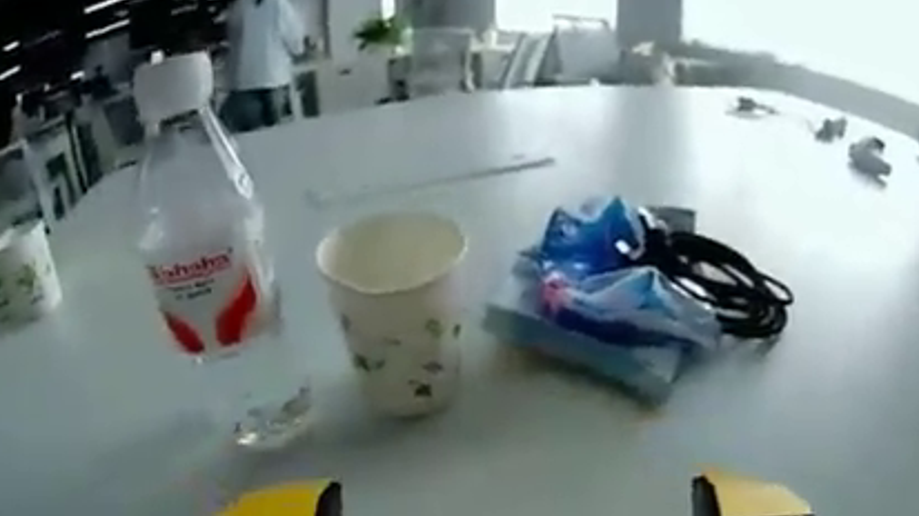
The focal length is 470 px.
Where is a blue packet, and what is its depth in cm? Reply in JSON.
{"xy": [601, 294], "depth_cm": 24.3}
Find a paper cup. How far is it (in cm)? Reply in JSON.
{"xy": [392, 310], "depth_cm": 17.8}
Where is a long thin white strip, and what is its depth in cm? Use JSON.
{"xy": [426, 179], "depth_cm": 52.6}
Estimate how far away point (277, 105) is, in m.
2.40
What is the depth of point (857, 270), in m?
0.35
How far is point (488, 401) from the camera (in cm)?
23.4
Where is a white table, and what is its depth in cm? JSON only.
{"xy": [481, 474], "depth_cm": 19.5}
